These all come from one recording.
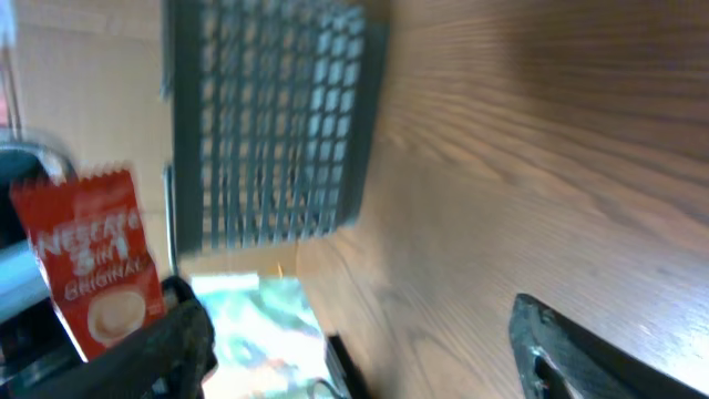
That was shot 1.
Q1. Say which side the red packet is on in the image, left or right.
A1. left

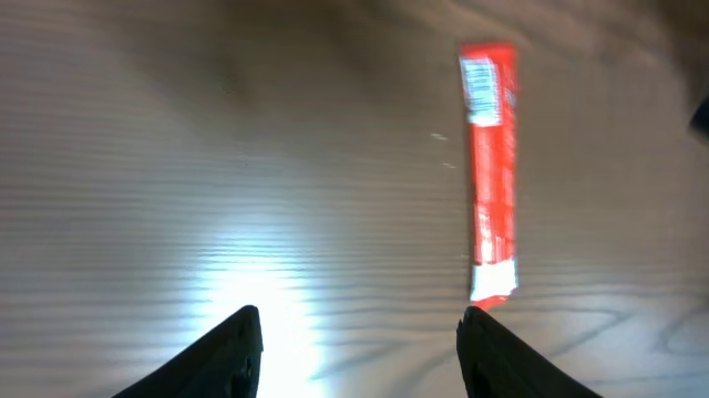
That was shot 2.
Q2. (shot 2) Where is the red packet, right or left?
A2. right

